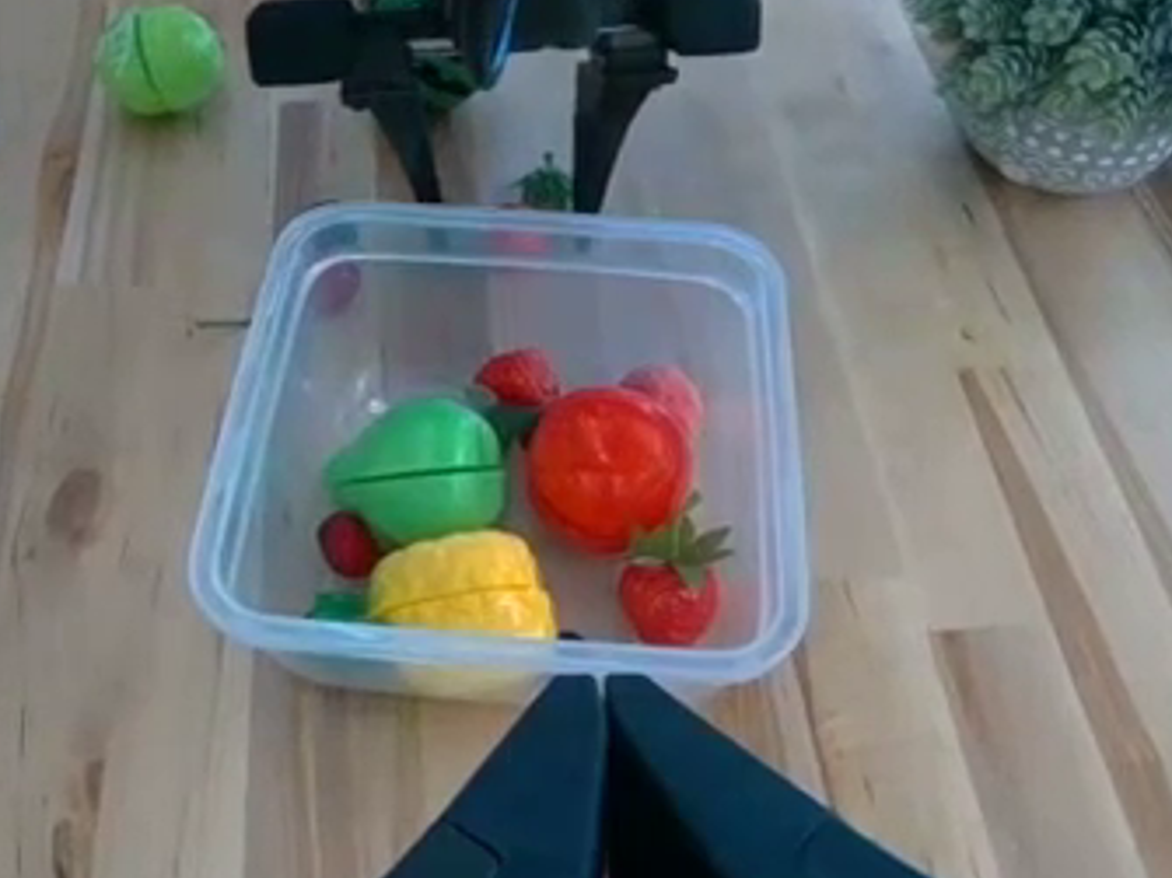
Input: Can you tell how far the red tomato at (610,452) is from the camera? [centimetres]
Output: about 36.4 centimetres
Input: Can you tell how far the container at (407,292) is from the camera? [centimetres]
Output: about 40.6 centimetres
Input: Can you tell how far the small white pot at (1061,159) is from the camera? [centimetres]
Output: about 46.4 centimetres
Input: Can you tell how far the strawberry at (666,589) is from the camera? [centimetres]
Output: about 36.1 centimetres
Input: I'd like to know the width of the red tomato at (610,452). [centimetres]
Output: about 5.3 centimetres
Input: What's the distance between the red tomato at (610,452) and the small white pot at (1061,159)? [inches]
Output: about 10.0 inches
